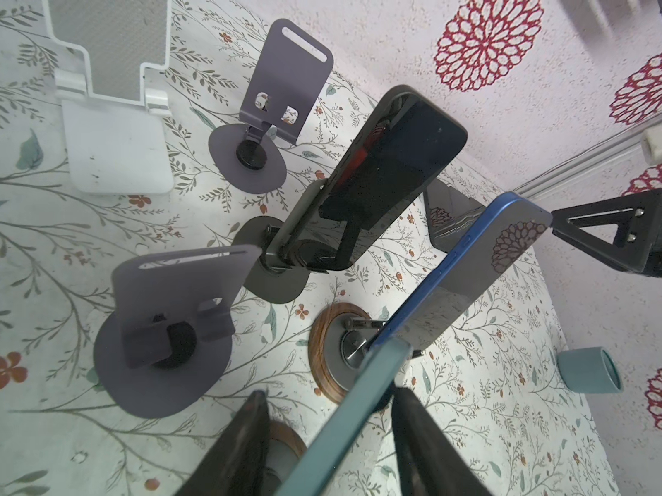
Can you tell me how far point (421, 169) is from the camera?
0.179m

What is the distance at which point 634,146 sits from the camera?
61.6 cm

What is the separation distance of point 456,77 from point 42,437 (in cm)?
68.1

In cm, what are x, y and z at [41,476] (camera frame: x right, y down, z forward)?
(-15.2, 11.3, 15.0)

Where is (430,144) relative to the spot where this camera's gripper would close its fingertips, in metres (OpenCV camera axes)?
(0.058, -0.109, 0.070)

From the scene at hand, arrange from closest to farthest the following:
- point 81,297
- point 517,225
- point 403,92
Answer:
point 403,92, point 517,225, point 81,297

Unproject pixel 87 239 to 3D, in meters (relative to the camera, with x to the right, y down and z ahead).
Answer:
(-0.168, -0.005, 0.196)

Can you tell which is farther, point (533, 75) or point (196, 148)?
point (533, 75)

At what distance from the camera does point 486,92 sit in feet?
1.824

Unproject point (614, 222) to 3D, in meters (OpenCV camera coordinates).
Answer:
(0.257, -0.022, 0.244)

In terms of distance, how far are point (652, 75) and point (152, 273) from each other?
876 millimetres

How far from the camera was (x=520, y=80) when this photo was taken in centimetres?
53.4

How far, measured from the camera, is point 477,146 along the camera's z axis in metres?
0.671

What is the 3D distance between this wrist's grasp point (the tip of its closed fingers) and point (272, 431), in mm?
144

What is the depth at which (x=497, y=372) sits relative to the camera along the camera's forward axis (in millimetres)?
401

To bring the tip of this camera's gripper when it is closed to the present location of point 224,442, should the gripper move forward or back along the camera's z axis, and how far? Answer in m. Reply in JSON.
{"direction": "back", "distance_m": 0.026}

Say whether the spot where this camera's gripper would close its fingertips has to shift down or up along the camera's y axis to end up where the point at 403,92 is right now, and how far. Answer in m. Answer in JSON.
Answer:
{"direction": "up", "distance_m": 0.123}

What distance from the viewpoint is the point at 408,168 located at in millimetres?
175

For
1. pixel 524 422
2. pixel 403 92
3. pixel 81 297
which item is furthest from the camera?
pixel 524 422

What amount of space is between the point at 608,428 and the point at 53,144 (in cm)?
96.5

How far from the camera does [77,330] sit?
0.580 feet

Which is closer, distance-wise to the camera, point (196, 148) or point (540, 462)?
point (196, 148)

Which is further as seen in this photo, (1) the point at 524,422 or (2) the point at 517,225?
(1) the point at 524,422

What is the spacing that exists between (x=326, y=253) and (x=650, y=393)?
30.02 inches

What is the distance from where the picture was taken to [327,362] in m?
0.252

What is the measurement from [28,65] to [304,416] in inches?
13.16

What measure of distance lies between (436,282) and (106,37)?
25.6cm
